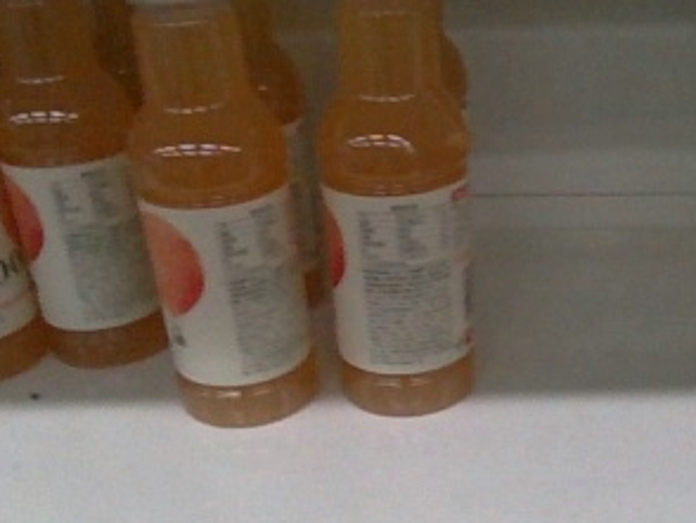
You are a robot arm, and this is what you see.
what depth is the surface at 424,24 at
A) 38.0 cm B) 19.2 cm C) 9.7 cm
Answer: A)
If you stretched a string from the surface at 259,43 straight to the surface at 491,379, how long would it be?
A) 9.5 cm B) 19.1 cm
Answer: B)
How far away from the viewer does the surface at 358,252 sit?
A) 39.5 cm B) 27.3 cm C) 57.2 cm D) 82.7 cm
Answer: A)
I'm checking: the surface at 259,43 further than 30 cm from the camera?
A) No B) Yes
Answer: B)
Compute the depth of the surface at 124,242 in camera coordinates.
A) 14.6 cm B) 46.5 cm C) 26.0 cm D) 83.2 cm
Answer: B)
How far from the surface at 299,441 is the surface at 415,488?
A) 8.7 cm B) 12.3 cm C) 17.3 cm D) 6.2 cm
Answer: D)
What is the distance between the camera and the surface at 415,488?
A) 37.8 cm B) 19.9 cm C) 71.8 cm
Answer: A)
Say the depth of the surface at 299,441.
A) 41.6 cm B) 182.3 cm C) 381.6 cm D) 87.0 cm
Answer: A)
